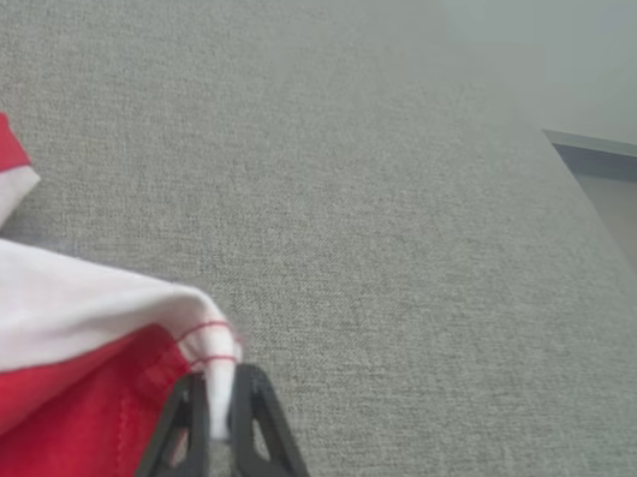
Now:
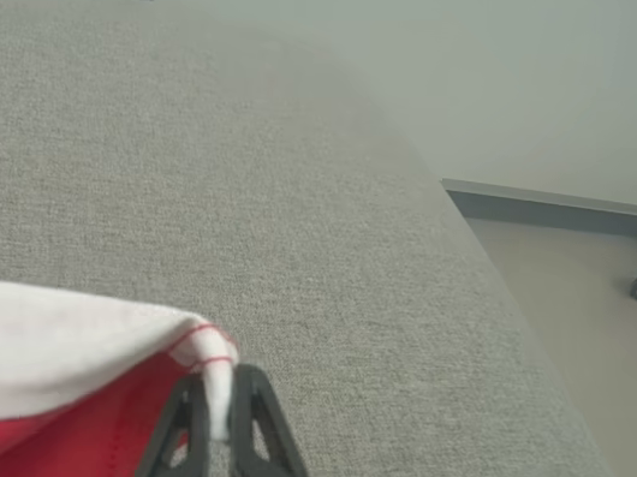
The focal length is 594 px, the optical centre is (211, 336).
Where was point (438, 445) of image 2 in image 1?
[550, 368]
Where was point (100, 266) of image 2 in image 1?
[181, 166]
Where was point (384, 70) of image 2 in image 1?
[444, 2]
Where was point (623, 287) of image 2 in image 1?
out of view
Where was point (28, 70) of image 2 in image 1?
out of view
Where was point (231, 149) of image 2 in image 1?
[311, 55]
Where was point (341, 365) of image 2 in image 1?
[443, 281]
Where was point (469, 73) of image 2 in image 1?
[535, 8]
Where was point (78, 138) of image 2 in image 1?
[150, 36]
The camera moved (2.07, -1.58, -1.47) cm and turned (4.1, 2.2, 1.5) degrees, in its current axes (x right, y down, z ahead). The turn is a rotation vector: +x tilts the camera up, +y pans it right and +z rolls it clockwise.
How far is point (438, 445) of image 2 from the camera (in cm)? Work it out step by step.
Match in image 1: (550, 368)
Lens distortion: small
With the camera's turn undone = (550, 368) rotated by (-4.1, -2.2, -1.5) degrees = (524, 401)
Disparity in x = 524 - 438 = 86 px
Pixels from centre = 524 - 211 = 313 px
Depth = (focal length * move right - pixels from centre * move ahead) / disparity = (594 * 2.07 - 313 * (-1.47)) / 86 = (1229.58 - (-460.11)) / 86 = 1689.69 / 86 = 19.6 cm
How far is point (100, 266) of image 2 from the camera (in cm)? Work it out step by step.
Match in image 1: (181, 166)
Lens distortion: small
With the camera's turn undone = (181, 166) rotated by (-4.1, -2.2, -1.5) degrees = (155, 212)
Disparity in x = 155 - 100 = 55 px
Pixels from centre = 155 - 211 = -56 px
Depth = (focal length * move right - pixels from centre * move ahead) / disparity = (594 * 2.07 - (-56) * (-1.47)) / 55 = (1229.58 - 82.32) / 55 = 1147.26 / 55 = 20.9 cm
